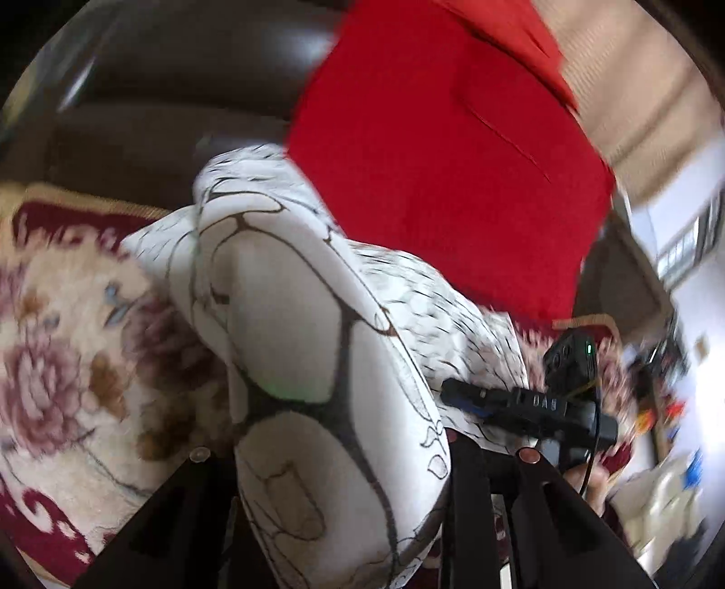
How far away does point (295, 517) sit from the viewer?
0.055 meters

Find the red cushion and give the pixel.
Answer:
(431, 150)

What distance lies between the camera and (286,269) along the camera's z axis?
0.067 metres

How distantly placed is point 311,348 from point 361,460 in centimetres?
2.8

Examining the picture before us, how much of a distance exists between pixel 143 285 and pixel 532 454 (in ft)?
0.659

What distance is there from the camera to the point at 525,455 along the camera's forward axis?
71mm

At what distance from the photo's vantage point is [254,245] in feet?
0.230

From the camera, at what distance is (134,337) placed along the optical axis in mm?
111

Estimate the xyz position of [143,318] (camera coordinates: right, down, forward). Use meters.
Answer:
(-0.119, 0.004, 0.118)

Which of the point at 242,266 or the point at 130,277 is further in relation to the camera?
the point at 130,277

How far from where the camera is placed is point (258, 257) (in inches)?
2.71

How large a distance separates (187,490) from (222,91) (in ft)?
1.481

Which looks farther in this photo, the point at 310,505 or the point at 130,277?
the point at 130,277

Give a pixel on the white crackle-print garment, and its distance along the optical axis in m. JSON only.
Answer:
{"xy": [290, 317], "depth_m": 0.064}

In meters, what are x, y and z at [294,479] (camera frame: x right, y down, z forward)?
(-0.016, 0.040, 0.057)

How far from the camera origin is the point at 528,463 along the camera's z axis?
0.221 ft

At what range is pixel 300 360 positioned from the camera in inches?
2.46
